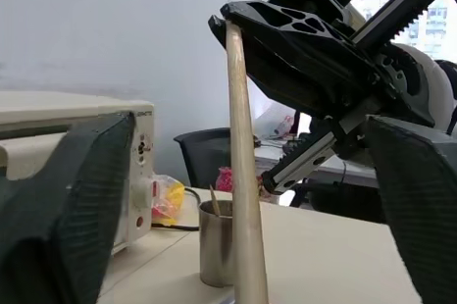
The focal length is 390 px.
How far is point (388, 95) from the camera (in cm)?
17.4
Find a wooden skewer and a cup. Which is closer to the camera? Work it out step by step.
Wooden skewer: pixel (250, 277), depth ~ 8.1 cm
Cup: pixel (216, 228), depth ~ 46.5 cm
Compare the depths: 8.1 < 46.5
Closer: wooden skewer
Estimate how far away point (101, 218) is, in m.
0.08
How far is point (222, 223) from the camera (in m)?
0.46
